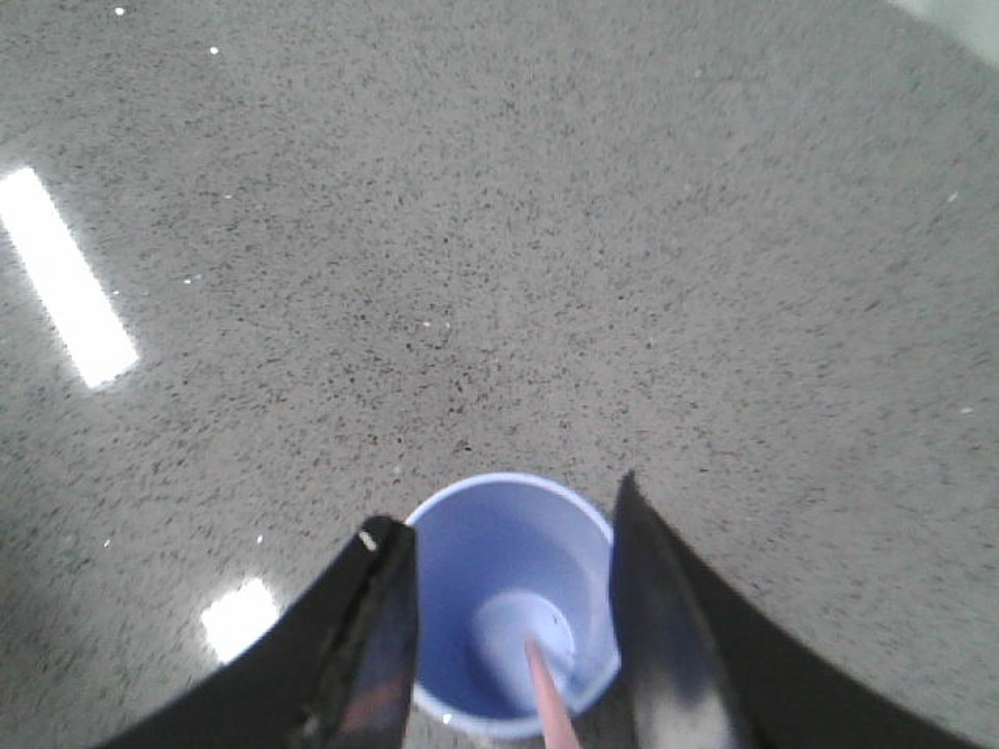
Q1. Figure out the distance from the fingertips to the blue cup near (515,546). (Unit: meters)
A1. 0.184 m

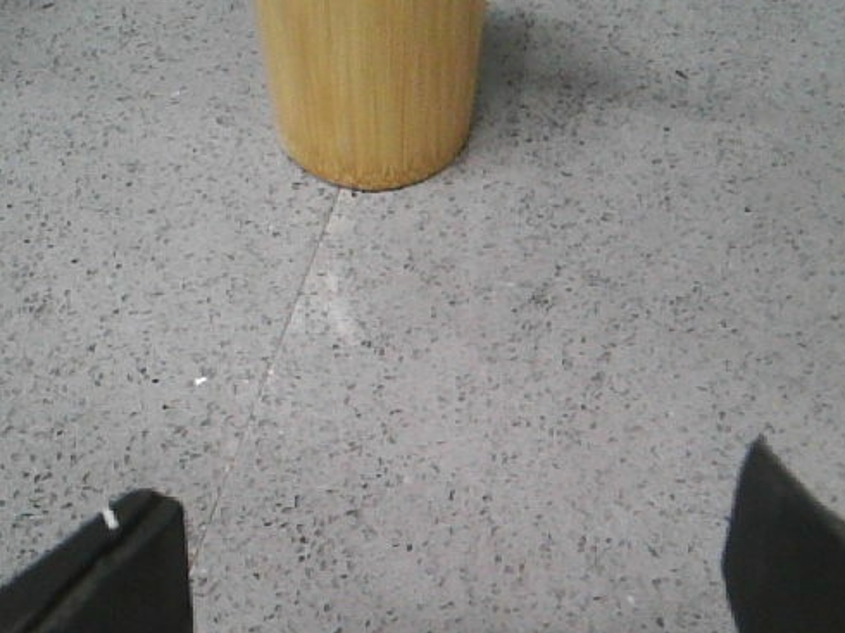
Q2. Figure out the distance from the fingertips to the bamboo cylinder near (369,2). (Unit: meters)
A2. 0.187 m

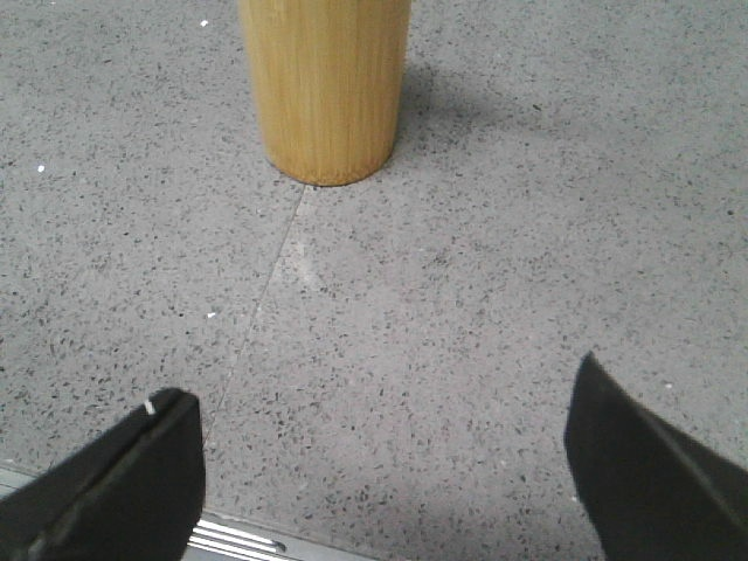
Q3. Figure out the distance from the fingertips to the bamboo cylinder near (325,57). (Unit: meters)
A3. 0.187 m

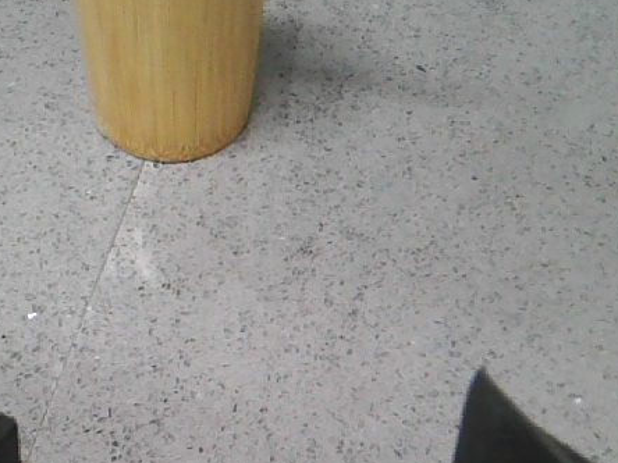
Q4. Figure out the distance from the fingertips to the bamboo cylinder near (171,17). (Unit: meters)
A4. 0.189 m

